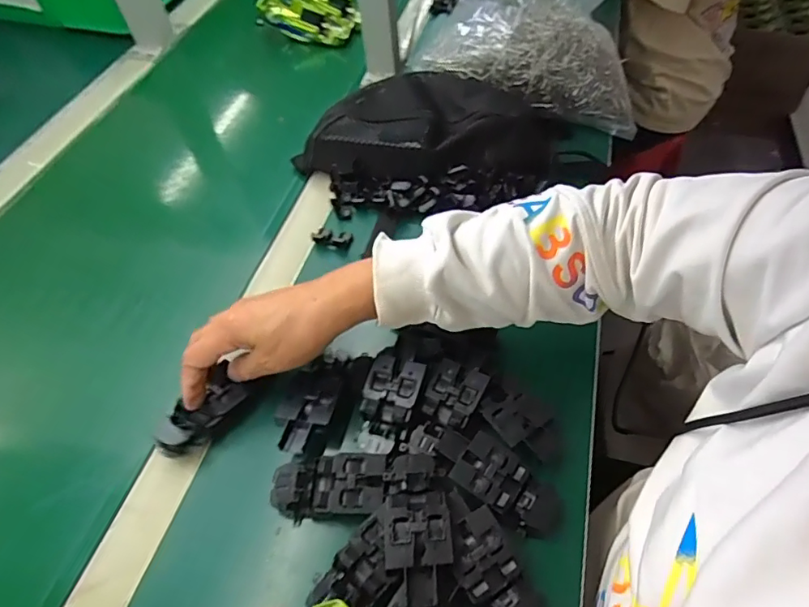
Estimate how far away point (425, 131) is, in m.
0.572
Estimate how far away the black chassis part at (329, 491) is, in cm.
37.8
